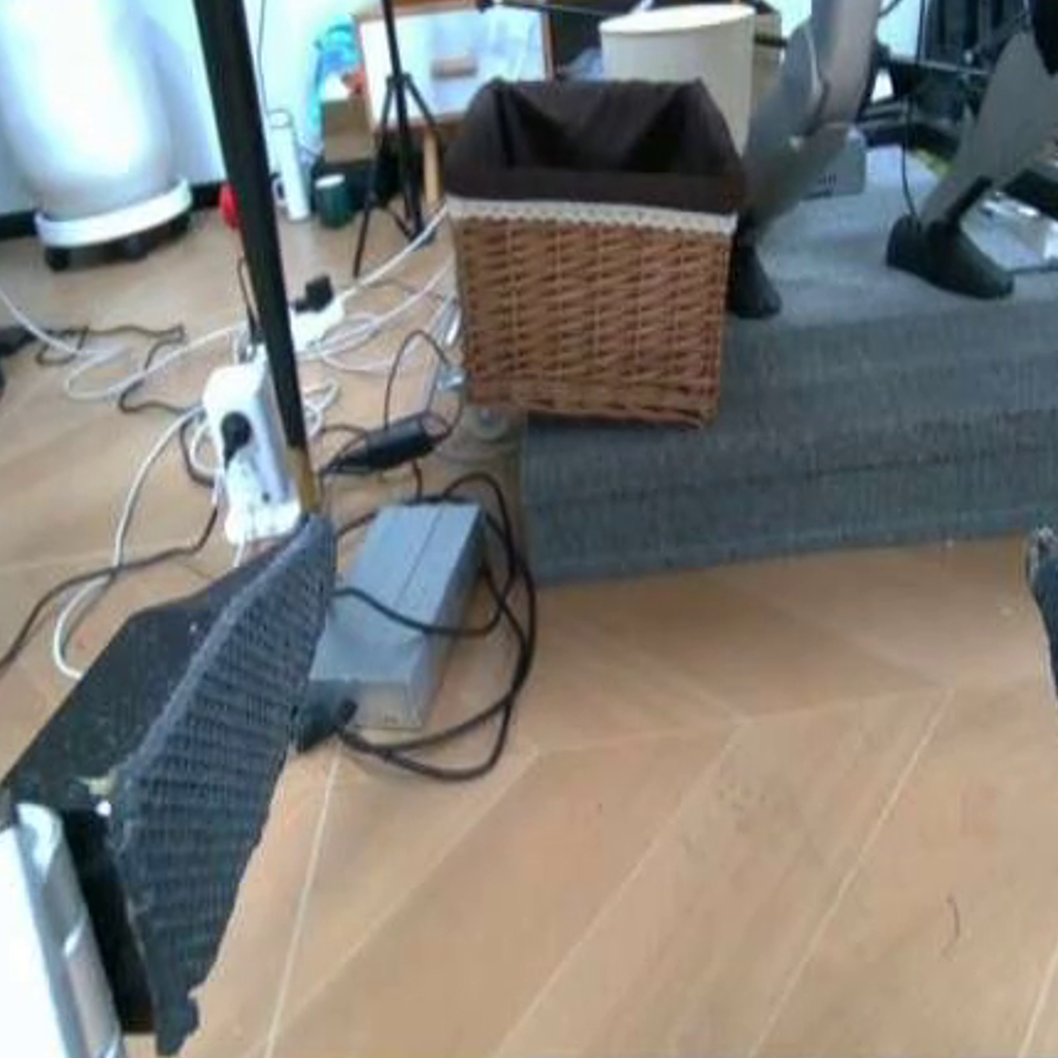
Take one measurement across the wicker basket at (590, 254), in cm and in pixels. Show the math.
Real size: about 28.7 cm
Edge pixels: (457, 254), (728, 254)
Size in pixels = 728 - 457 = 271 px
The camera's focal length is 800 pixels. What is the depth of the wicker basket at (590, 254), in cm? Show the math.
Distance from the camera = focal length * real size / size in pixels = 800 * 28.7 / 271 = 84.7 cm
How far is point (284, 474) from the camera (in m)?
1.066
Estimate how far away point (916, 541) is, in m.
0.916
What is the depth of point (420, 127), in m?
2.155
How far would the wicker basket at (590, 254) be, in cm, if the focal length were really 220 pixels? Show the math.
Distance from the camera = focal length * real size / size in pixels = 220 * 28.7 / 271 = 23.3 cm
